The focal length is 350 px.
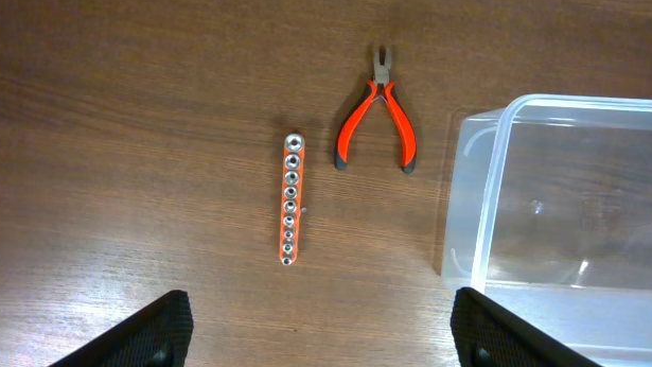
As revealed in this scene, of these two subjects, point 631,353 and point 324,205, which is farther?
point 631,353

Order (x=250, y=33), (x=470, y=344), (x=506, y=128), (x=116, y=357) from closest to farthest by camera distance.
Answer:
(x=116, y=357) < (x=470, y=344) < (x=506, y=128) < (x=250, y=33)

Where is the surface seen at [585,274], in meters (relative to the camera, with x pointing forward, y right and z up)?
(0.341, 0.260, -0.091)

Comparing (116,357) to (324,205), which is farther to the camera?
(324,205)

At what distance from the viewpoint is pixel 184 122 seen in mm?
312

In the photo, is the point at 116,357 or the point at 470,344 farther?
the point at 470,344

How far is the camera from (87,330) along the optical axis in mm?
341

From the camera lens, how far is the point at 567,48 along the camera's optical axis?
0.308m

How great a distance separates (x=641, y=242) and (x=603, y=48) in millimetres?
192

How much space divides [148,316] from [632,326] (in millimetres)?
463

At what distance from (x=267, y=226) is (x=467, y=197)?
0.191 metres

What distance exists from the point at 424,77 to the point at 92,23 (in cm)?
29.6

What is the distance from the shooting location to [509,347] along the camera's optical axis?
0.068 meters

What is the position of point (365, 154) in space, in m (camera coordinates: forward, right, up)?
(0.319, 0.036, 0.027)

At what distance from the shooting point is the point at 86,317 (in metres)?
0.339

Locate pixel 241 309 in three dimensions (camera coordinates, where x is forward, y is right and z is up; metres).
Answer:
(0.340, -0.084, -0.125)

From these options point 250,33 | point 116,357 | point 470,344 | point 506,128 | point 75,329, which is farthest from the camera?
point 75,329

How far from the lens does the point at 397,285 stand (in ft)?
1.113

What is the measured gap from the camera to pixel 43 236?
1.067ft

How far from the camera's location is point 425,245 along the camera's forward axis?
334 mm

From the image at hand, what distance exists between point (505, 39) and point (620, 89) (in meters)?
0.119

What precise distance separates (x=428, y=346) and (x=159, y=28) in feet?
1.301

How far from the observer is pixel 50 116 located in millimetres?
309
